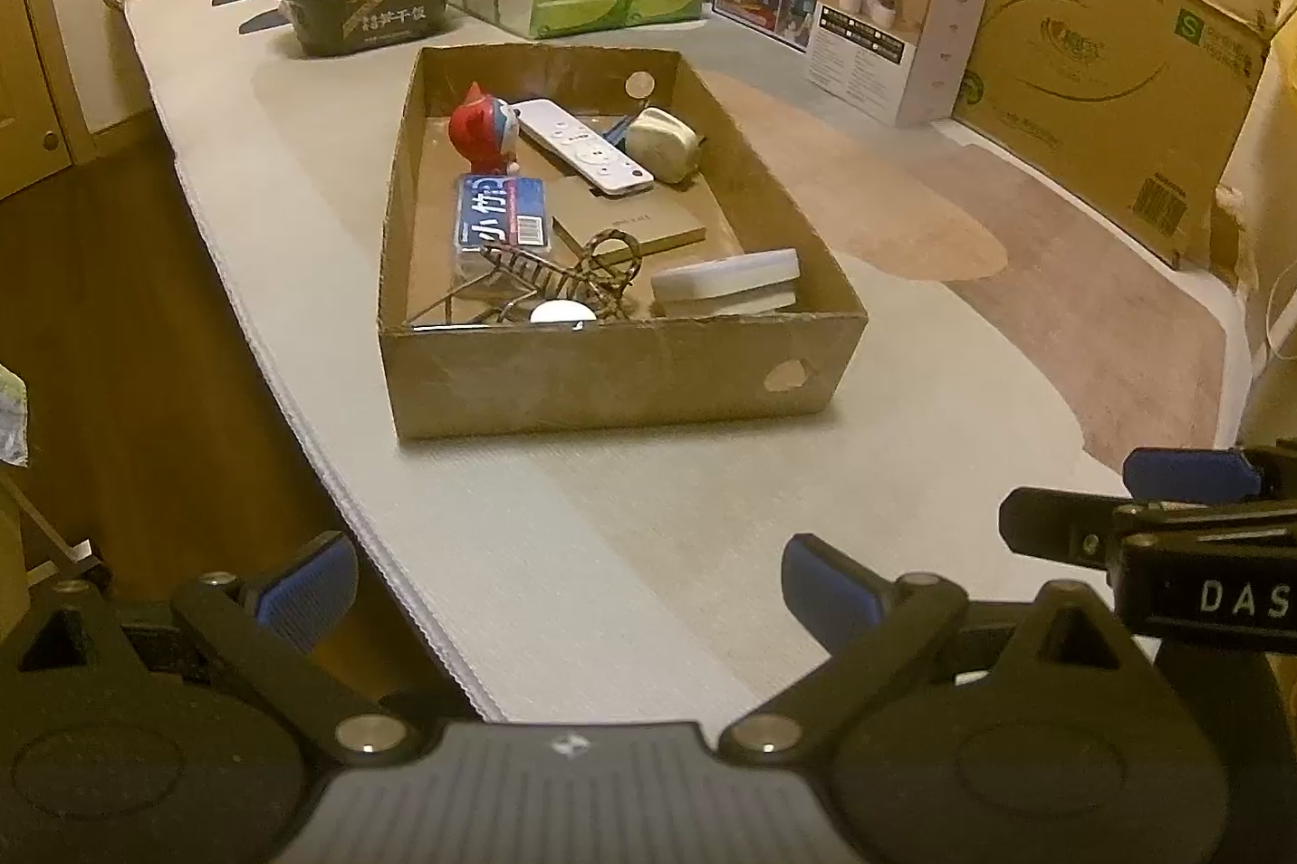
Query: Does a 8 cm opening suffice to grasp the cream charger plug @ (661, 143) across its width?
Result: Yes.
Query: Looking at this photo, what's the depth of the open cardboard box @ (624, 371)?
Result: The camera is 28.3 cm from the open cardboard box @ (624, 371).
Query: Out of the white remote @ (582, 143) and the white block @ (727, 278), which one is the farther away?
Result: Probably the white remote.
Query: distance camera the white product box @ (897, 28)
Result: The depth is 54.1 cm.
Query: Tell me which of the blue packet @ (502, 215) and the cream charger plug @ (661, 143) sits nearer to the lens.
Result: The blue packet is the nearer one.
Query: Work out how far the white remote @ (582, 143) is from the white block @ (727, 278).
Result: It comes to 20.2 cm.
